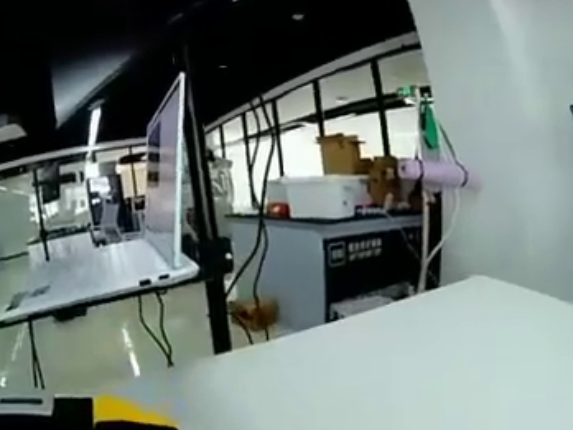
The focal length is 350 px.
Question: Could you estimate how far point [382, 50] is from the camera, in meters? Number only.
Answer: 3.598

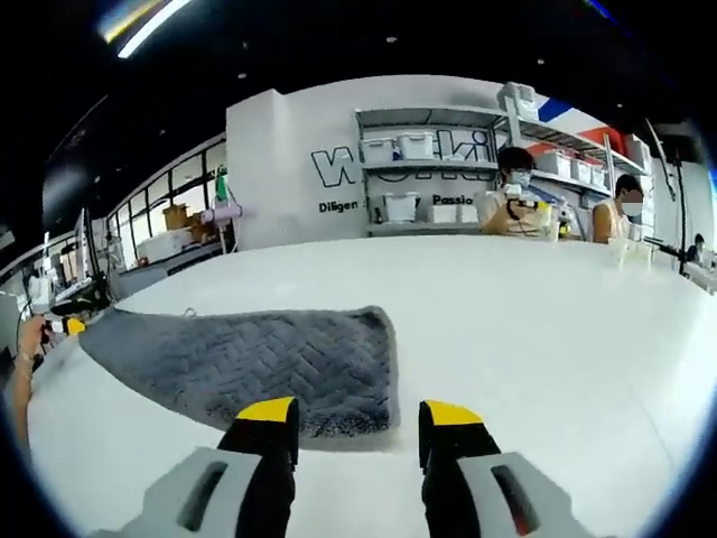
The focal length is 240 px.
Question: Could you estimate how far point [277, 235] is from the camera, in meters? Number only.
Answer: 2.858

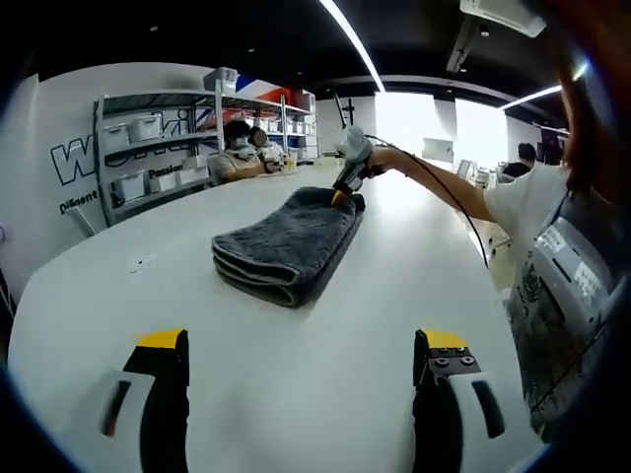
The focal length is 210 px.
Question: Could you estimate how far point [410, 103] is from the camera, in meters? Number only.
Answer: 3.933

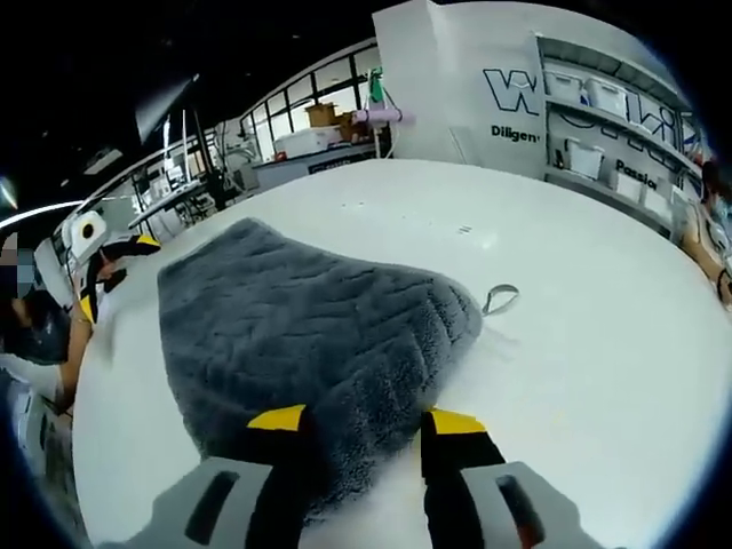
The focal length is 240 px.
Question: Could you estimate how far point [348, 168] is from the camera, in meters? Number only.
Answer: 0.832

